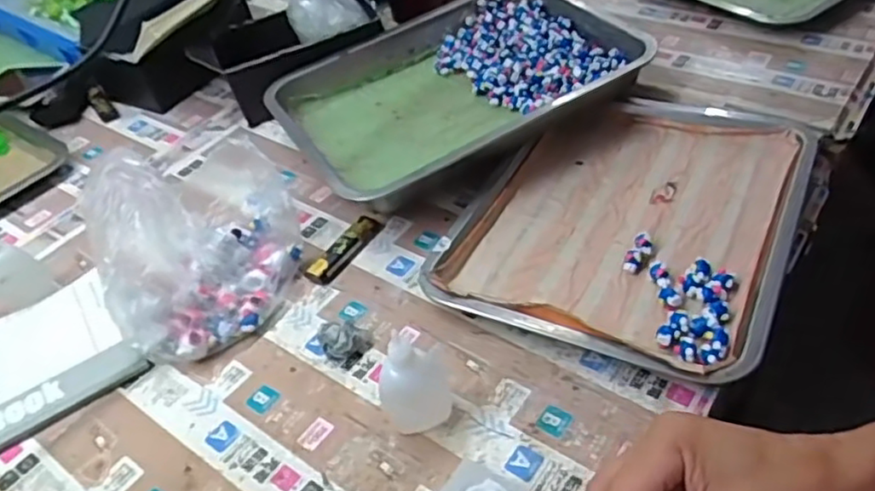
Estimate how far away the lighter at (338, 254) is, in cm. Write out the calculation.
Edges: (312, 282), (375, 219)
Actual size ≈ 7.9 cm
Apparent size = √((375 - 312)² + (282 - 219)²) = 89 px
Focal length ≈ 670 px
Depth = focal length × actual size / apparent size = 670 × 7.9 / 89 = 59.5 cm
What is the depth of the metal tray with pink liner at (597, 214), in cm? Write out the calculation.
Edges: (423, 266), (762, 357)
Actual size ≈ 29.9 cm
Apparent size = √((762 - 423)² + (357 - 266)²) = 351 px
Depth = focal length × actual size / apparent size = 670 × 29.9 / 351 = 57.1 cm
